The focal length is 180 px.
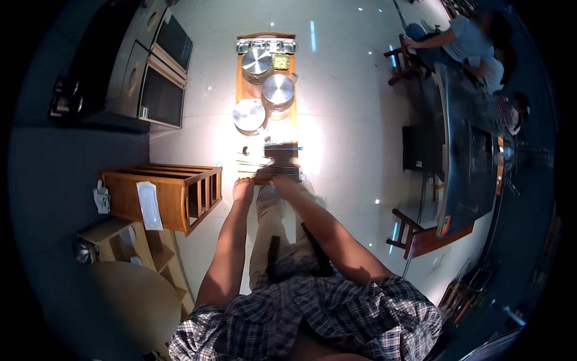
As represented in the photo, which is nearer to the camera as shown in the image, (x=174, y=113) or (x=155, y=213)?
(x=155, y=213)

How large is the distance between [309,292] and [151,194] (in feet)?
2.617

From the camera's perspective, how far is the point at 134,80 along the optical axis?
601mm

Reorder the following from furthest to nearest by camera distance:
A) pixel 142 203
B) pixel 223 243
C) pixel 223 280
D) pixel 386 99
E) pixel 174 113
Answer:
1. pixel 386 99
2. pixel 174 113
3. pixel 142 203
4. pixel 223 243
5. pixel 223 280

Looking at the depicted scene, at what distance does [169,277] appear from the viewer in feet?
4.209

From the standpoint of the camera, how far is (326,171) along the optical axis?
141.6 cm

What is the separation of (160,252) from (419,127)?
2.705 metres

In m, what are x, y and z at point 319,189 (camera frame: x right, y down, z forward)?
(0.250, 0.124, 1.441)

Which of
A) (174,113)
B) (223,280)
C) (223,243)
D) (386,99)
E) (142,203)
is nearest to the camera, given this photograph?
(223,280)

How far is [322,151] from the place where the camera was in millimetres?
1398

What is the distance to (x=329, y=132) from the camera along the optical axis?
136.1cm

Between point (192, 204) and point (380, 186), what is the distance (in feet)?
4.729

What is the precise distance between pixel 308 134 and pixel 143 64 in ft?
4.030

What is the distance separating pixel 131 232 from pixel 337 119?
1735 mm

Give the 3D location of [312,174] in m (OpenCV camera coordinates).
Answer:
(0.188, 0.005, 1.392)

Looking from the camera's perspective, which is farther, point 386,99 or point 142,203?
point 386,99

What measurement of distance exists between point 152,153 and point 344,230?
1556mm

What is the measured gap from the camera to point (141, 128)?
41.99 inches

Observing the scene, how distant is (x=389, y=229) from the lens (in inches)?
62.65

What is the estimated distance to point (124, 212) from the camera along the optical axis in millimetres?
670

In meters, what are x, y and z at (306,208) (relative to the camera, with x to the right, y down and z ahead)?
(0.048, 0.090, 0.481)

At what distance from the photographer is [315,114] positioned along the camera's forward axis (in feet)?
4.416
